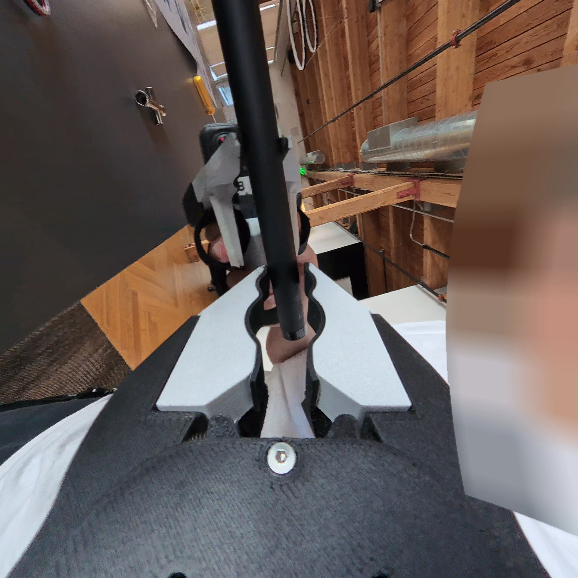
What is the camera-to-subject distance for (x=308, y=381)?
0.078m

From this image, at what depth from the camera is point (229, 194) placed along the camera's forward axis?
140mm

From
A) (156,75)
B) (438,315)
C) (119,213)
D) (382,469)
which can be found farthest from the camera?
(438,315)

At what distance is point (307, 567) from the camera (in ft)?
0.123

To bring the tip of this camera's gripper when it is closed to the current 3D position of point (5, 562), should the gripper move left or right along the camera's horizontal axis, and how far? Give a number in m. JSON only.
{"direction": "left", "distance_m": 0.189}

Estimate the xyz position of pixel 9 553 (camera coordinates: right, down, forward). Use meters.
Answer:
(-0.190, 0.180, 0.165)

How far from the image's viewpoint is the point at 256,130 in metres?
0.098

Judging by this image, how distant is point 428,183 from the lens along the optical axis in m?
2.668

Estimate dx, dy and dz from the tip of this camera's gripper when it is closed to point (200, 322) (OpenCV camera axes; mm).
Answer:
(-33, 27, -62)

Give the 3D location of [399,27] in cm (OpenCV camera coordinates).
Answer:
(142.9, -336.4, 312.3)

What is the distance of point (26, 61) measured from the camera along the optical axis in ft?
0.334

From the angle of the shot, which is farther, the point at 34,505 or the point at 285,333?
the point at 34,505

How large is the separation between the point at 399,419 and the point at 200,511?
47mm

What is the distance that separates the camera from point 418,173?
9.776 feet

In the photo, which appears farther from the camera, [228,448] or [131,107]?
[131,107]

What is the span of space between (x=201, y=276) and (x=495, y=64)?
3718mm

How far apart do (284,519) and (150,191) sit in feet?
0.658

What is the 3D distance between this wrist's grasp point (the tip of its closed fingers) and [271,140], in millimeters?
70

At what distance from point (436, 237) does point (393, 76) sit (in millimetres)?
2369

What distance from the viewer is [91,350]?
4.170 feet

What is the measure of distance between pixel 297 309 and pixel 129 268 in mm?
2022

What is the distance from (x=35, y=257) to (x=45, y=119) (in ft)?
0.219

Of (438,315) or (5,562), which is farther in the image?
(438,315)

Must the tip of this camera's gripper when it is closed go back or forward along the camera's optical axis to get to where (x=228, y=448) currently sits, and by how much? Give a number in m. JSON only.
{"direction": "back", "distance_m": 0.101}

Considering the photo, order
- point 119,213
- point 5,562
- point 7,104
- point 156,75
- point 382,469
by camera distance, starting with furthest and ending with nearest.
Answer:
1. point 156,75
2. point 5,562
3. point 119,213
4. point 7,104
5. point 382,469

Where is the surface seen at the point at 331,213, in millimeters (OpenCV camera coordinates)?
(510, -905, 2923)

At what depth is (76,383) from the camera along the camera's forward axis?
1146 mm
